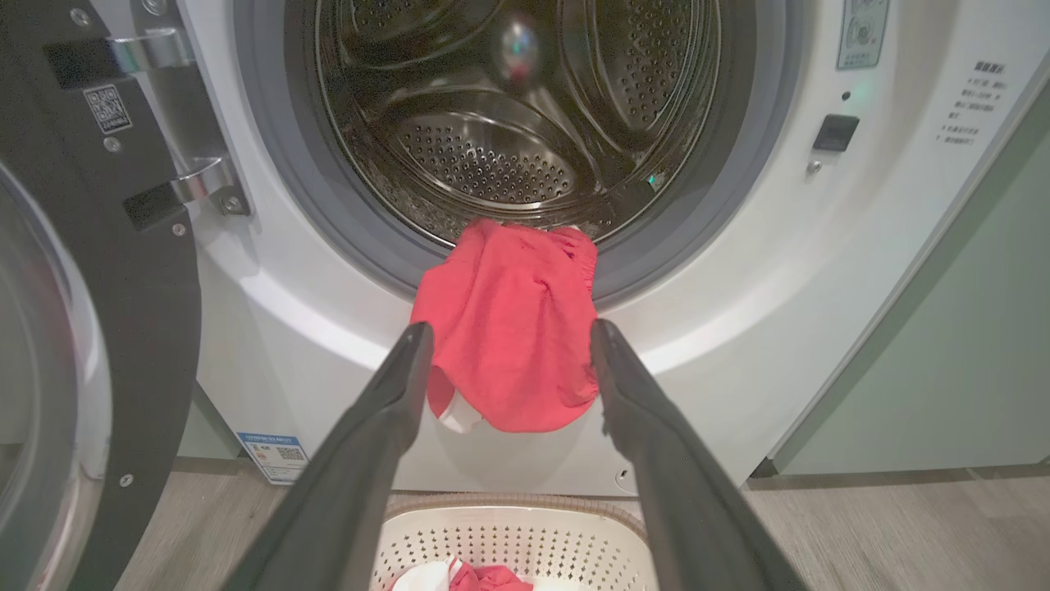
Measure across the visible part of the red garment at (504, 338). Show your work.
True size ≈ 16.4 cm
Endpoints: (504, 226), (504, 430)
Apparent size = 430 - 226 = 204 px
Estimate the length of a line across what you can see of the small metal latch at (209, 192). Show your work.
True size ≈ 3.2 cm
Endpoints: (189, 202), (236, 181)
Apparent size = √((236 - 189)² + (202 - 181)²) = 51 px
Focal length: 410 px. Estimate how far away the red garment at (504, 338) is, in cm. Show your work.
Distance from the camera = focal length × true size / apparent size = 410 × 16.4 / 204 = 33.0 cm
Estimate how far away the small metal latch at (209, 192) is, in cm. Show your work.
Distance from the camera = focal length × true size / apparent size = 410 × 3.2 / 51 = 25.7 cm
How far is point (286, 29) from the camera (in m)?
0.23
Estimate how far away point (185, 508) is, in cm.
52.8
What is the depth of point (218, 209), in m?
0.29
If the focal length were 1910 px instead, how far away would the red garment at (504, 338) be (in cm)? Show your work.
Distance from the camera = focal length × true size / apparent size = 1910 × 16.4 / 204 = 153.5 cm
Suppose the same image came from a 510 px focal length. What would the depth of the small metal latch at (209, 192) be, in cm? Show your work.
Distance from the camera = focal length × true size / apparent size = 510 × 3.2 / 51 = 32.0 cm
